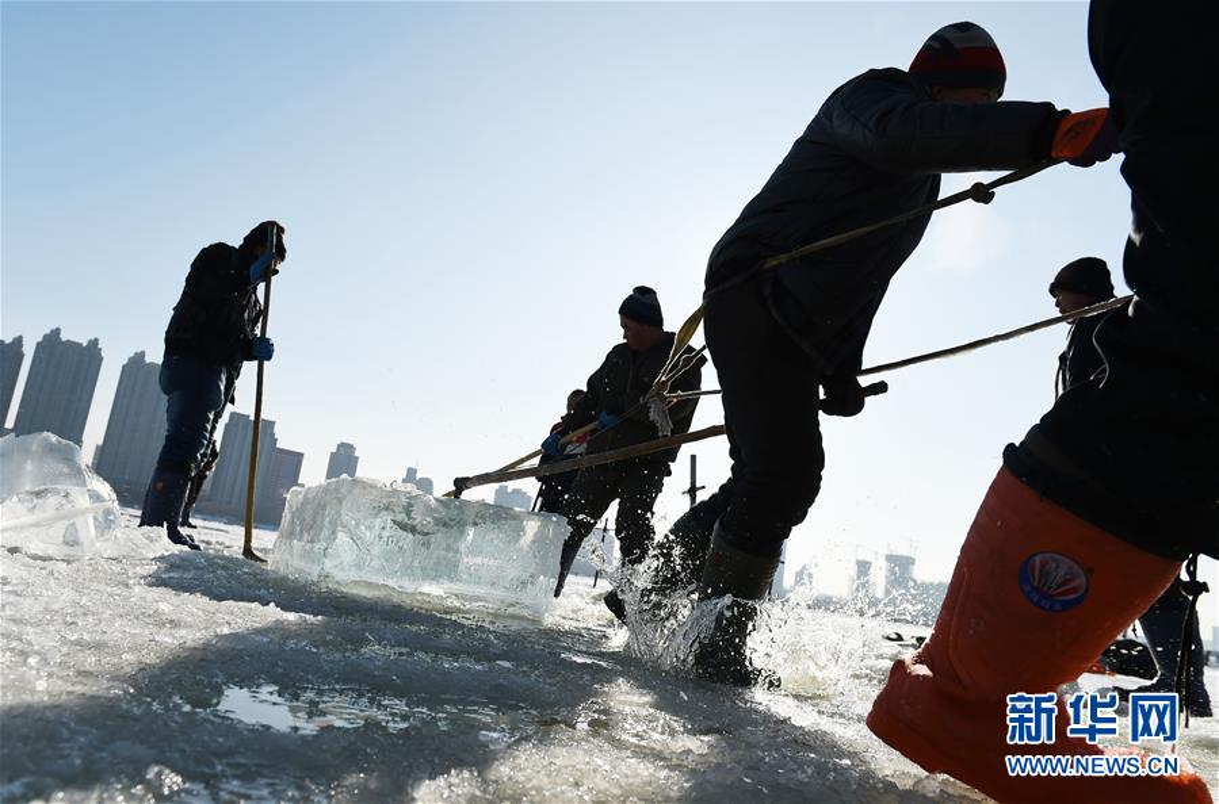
**please estimate depth for the striped knit hat at pixel x=960, y=58**
About 7.5 ft

**Along the viewing direction, how far away is the spot at pixel x=746, y=241?**
About 7.6 ft

**So how far is the striped knit hat at pixel x=960, y=58 from the dark trousers at pixel x=763, y=422?**
About 3.3 ft

